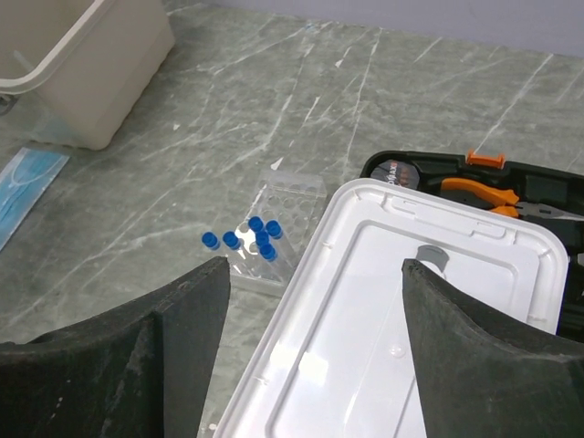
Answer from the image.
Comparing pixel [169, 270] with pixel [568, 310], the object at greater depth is pixel [169, 270].
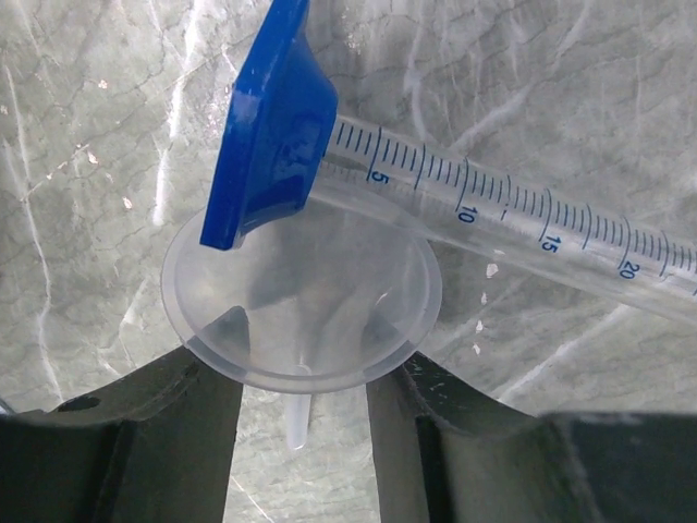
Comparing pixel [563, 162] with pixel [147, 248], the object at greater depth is pixel [147, 248].
